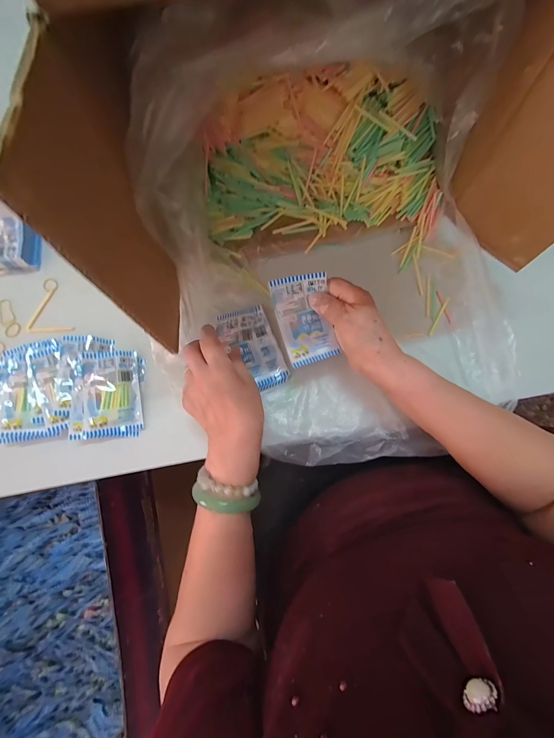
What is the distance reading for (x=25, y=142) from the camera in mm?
157

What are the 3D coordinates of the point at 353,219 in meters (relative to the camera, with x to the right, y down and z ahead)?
(0.108, -0.212, 0.420)

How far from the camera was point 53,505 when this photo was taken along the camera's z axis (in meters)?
0.506

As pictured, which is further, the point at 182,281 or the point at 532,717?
the point at 182,281

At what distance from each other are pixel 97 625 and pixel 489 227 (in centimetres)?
82.8

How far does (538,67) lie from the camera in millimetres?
267

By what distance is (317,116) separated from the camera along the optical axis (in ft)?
1.305

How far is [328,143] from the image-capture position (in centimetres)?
40.4

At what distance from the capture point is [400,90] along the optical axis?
1.248 feet

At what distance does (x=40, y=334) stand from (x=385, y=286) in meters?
0.504

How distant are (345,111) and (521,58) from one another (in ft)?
0.613

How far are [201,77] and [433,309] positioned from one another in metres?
0.369

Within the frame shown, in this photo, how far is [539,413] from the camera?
1.038 m

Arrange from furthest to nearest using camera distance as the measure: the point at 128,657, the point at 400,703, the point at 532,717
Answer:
the point at 128,657
the point at 400,703
the point at 532,717

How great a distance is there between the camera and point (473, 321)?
0.394 metres

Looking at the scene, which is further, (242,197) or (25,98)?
(242,197)

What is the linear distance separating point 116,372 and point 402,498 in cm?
37.4

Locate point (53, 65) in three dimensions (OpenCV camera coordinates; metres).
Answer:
(-0.137, -0.187, 0.182)

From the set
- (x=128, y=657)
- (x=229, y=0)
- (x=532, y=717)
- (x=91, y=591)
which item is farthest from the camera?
(x=91, y=591)

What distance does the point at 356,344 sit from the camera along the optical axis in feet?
1.037

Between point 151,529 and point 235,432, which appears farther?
point 151,529

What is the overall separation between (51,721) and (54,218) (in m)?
0.717

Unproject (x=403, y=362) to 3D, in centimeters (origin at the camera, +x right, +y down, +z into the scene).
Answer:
(13.2, -0.7, 31.0)
